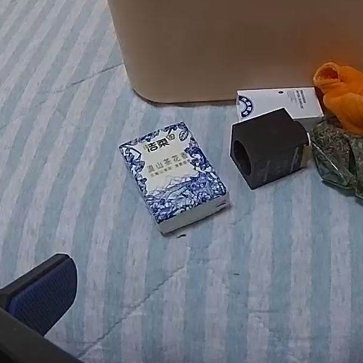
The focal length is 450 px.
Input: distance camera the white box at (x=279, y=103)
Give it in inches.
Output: Around 12.3 inches.
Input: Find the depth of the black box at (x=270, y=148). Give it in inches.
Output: Around 10.8 inches.
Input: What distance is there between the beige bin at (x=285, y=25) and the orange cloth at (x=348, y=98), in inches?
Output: They're about 2.5 inches apart.
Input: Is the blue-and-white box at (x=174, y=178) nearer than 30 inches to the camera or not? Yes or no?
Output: Yes
